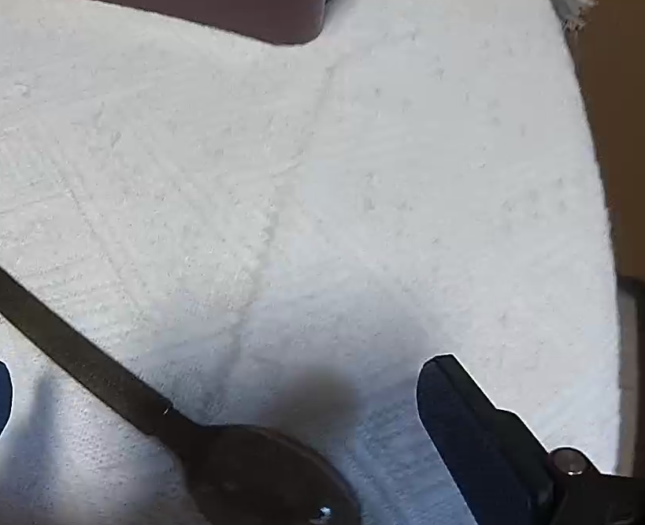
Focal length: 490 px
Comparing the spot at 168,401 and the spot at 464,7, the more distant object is the spot at 464,7.
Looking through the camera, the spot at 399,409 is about 13.7 centimetres away.
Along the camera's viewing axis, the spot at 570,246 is 17.2 centimetres out.
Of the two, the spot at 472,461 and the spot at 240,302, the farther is the spot at 240,302.
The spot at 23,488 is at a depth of 10.8 centimetres.
